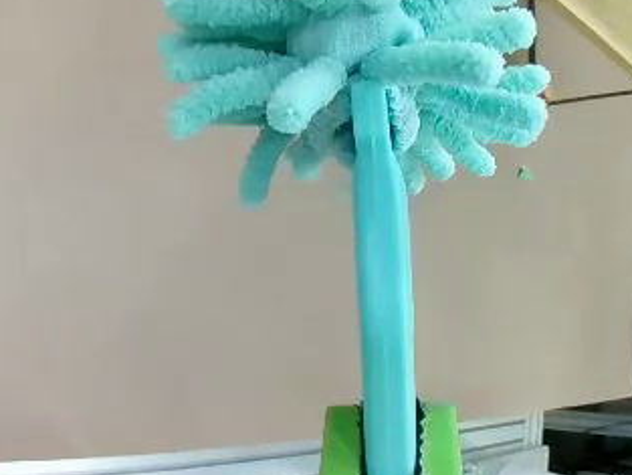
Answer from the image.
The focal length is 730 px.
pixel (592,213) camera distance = 99.3 centimeters
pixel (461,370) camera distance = 73.9 centimeters
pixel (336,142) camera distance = 12.7 centimeters
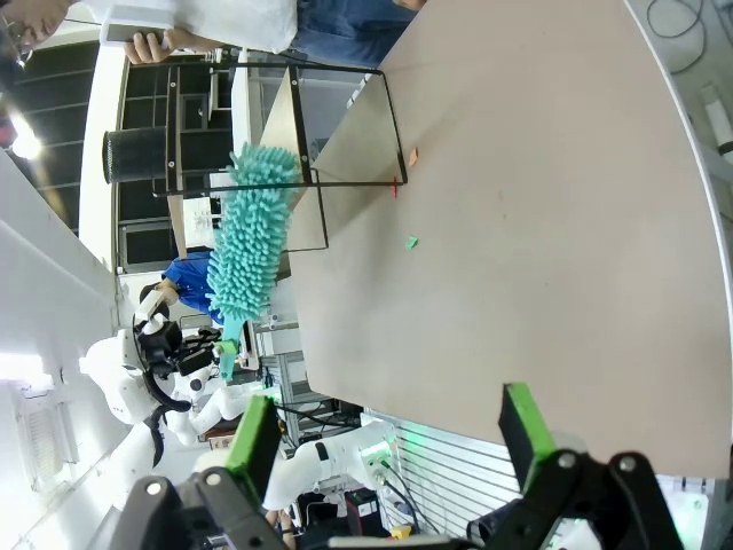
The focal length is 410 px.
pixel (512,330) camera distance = 43.3 centimeters
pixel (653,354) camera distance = 27.4 centimeters
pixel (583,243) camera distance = 33.4 centimeters
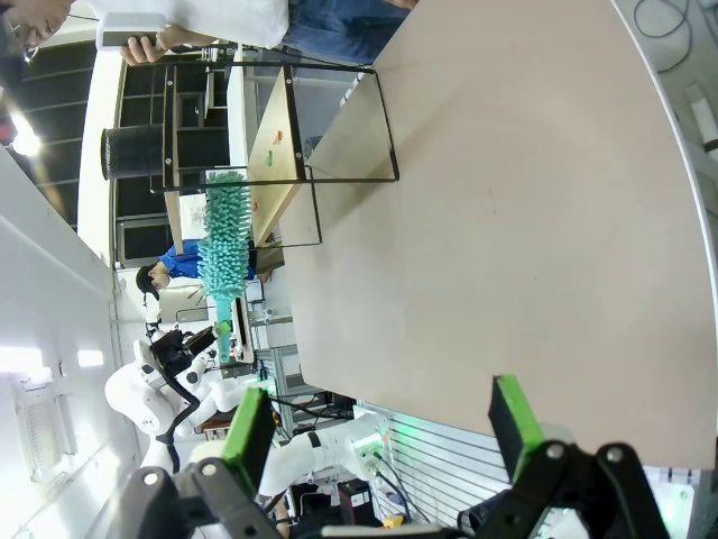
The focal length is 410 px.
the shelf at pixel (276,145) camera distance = 62.8 centimeters
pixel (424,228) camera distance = 55.8 centimeters
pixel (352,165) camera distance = 75.9 centimeters
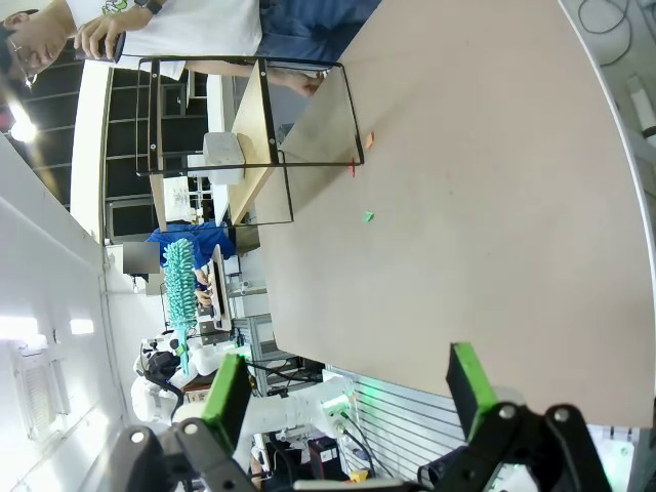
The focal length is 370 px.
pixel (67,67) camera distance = 433.1 centimeters
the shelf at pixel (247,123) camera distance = 64.7 centimeters
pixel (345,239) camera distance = 69.6 centimeters
